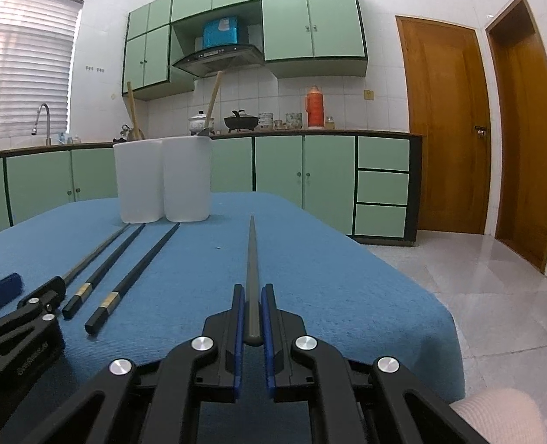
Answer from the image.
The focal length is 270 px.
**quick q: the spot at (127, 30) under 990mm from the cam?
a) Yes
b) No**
b

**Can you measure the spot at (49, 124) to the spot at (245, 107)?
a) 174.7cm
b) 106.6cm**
a

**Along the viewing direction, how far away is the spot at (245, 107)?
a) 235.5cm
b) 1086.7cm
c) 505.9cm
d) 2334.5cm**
a

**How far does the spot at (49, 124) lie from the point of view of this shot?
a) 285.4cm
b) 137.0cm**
b

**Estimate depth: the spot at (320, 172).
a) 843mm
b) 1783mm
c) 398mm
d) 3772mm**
b

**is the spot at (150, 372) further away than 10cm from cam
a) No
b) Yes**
a

